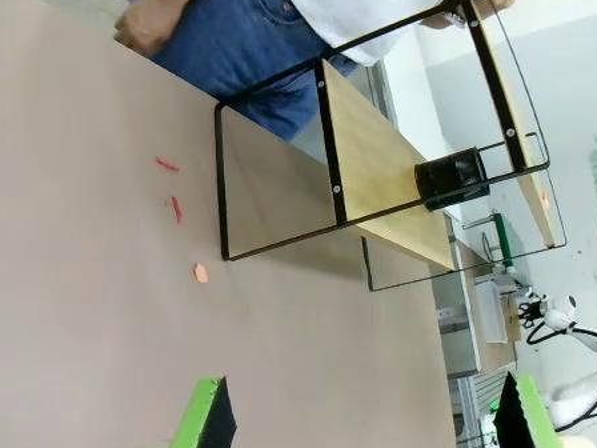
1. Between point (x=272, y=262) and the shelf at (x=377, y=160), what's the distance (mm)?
194 mm.
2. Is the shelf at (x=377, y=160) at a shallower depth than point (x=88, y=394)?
No.
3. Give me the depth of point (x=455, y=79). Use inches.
96.0 in.
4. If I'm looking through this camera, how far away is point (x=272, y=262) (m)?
0.646 m.
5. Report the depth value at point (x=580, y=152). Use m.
3.352 m.
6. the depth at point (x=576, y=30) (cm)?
219.6 cm.
